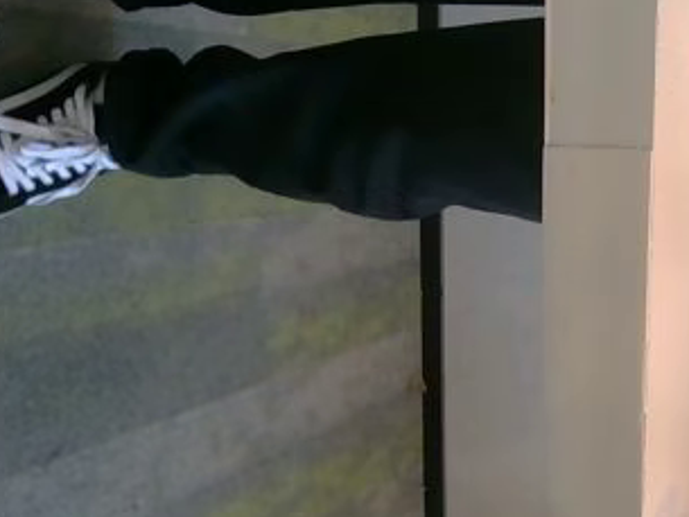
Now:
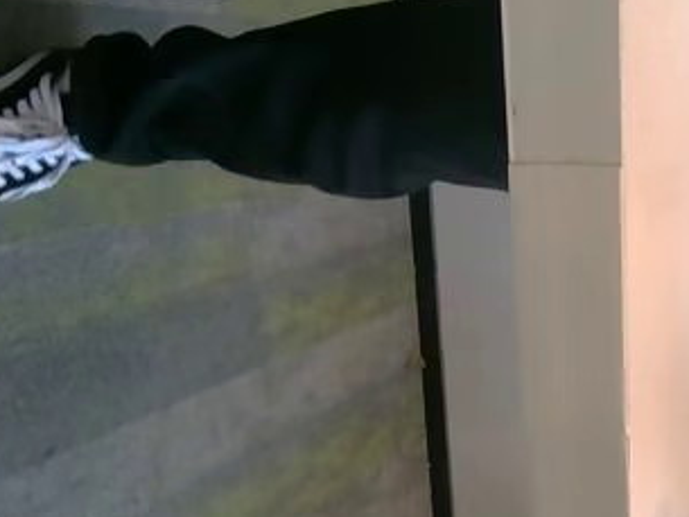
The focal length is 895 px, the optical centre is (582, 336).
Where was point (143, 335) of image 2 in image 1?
[153, 343]
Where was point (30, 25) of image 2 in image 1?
[67, 39]
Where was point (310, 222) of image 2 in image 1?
[323, 242]
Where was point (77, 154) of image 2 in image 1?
[106, 163]
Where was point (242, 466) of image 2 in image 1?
[241, 479]
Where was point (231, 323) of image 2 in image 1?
[240, 337]
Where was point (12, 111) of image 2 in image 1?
[46, 119]
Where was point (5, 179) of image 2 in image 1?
[34, 183]
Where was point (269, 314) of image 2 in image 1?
[277, 331]
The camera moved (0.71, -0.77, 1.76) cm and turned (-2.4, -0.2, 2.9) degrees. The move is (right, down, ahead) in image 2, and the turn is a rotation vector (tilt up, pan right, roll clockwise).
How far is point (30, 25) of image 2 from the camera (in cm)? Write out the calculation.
In image 1: (67, 39)
Lens distortion: too large to triangulate
Estimated depth ≈ 85.2 cm
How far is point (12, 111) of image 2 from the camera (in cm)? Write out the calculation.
In image 1: (46, 119)
Lens distortion: too large to triangulate
Estimated depth ≈ 76.8 cm
